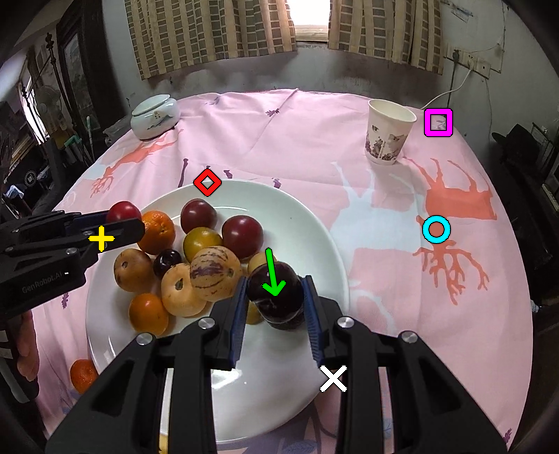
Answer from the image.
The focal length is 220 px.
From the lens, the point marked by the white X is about 13.2 centimetres away.
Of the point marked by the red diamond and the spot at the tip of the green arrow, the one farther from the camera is the point marked by the red diamond.
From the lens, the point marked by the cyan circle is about 19.5 centimetres away.
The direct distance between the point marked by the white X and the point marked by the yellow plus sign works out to 19.2 centimetres.
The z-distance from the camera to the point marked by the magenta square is 35.0 centimetres.
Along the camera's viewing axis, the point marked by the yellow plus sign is 10.3 centimetres out.
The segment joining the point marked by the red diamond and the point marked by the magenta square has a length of 51.3 centimetres.
